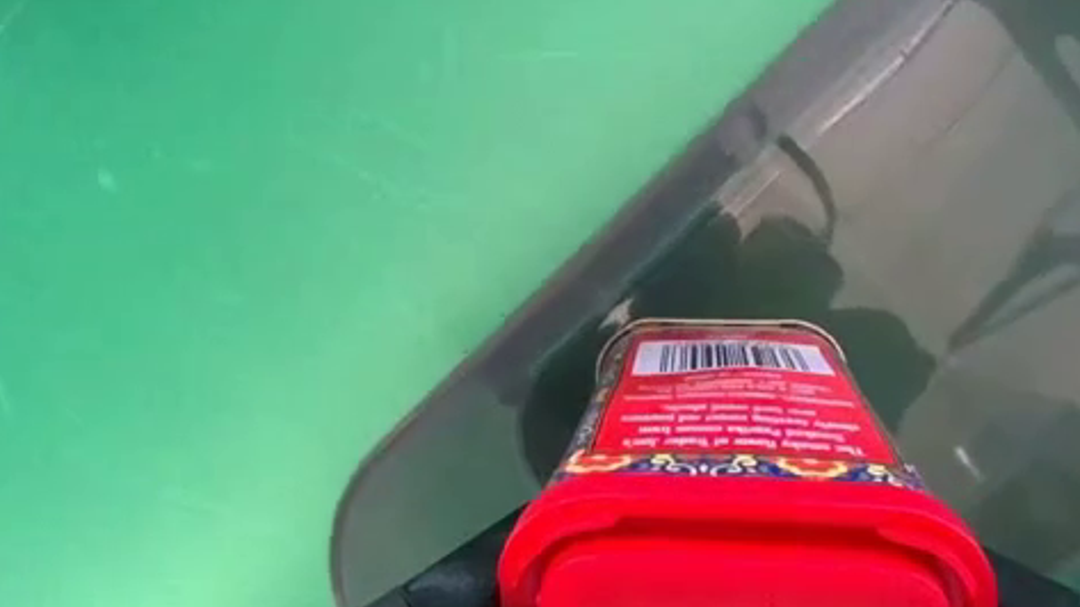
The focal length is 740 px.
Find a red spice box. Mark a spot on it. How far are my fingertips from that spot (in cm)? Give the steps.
Where the fingertips would meet: pixel (689, 537), depth ≈ 11.0 cm
Red spice box: pixel (747, 583), depth ≈ 6.9 cm
Forward = object depth − fingertip depth = 6.9 − 11.0 = -4.1 cm
Right of the fingertips ≈ 0.2 cm
Down from the fingertips ≈ -0.3 cm
Distance = √(forward² + right² + down²) = √((-4.1)² + 0.2² + (-0.3)²) = 4.1 cm
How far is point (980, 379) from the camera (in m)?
0.171
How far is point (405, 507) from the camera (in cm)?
18.5
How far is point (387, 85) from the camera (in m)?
0.164
